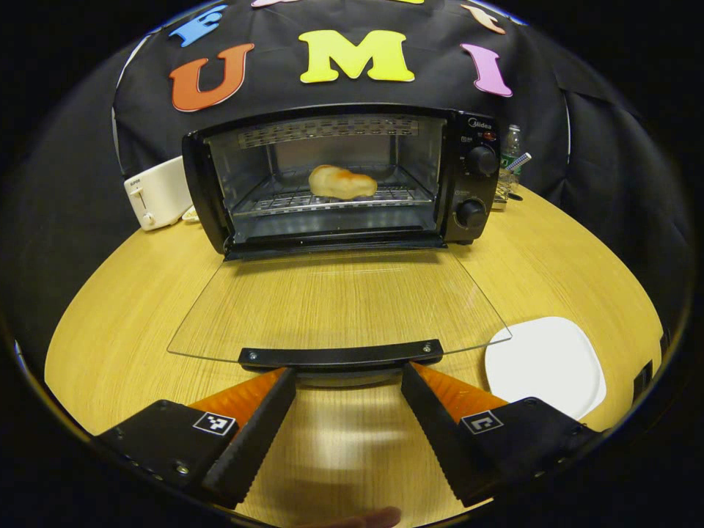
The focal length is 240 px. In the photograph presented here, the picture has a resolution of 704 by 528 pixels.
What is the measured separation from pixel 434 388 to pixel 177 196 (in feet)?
1.928

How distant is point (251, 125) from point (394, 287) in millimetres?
228

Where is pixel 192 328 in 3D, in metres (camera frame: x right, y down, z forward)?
(-0.159, 0.071, 0.186)

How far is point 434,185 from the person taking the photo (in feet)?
0.721

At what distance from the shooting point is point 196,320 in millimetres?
194

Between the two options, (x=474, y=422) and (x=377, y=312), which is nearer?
(x=474, y=422)

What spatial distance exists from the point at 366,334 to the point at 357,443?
9.9cm

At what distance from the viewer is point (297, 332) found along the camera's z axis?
0.613 feet

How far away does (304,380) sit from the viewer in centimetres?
13.8

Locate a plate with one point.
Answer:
(545, 363)

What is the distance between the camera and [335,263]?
0.266 metres

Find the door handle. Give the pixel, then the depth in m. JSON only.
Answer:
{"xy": [339, 356], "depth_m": 0.140}

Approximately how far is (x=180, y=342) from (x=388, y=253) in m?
0.255

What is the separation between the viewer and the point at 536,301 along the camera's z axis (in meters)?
0.190

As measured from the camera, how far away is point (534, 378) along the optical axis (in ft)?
0.387

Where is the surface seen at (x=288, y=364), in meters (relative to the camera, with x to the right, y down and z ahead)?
(-0.041, 0.074, 0.135)

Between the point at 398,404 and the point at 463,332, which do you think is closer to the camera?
the point at 398,404

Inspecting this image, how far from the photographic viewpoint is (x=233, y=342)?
176mm

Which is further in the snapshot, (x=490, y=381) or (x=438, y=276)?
(x=438, y=276)
